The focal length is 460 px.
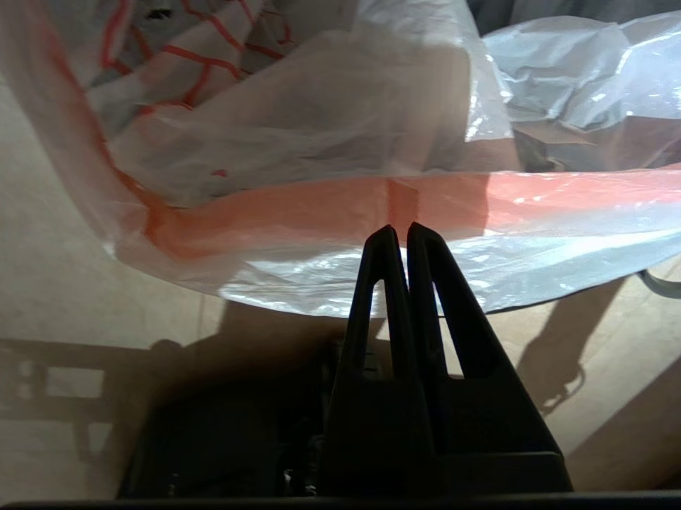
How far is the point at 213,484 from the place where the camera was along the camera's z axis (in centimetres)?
46.4

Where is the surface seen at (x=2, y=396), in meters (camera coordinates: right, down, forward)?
(-0.472, 0.198, 0.661)

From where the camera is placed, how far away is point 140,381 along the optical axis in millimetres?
669

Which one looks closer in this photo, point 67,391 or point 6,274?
point 6,274

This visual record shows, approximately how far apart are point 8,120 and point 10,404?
1.516ft

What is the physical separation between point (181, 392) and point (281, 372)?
0.155m

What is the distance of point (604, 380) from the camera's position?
801 mm

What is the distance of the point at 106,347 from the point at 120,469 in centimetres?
33.9

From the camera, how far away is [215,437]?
0.534m

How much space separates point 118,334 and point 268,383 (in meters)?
0.205

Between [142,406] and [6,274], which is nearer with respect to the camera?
[6,274]

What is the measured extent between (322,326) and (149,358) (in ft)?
0.785

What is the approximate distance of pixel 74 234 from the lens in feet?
1.634

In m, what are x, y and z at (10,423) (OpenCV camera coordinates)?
(-0.490, 0.251, 0.703)

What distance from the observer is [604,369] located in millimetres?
778

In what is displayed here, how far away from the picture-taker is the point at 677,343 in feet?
2.457

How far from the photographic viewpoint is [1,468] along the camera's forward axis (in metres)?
0.782

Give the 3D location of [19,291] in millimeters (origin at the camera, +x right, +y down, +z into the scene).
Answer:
(-366, 42, 541)

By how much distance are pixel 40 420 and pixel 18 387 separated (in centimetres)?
8.5

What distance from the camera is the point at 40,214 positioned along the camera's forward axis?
0.477 metres

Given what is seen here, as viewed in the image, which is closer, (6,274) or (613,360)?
(6,274)
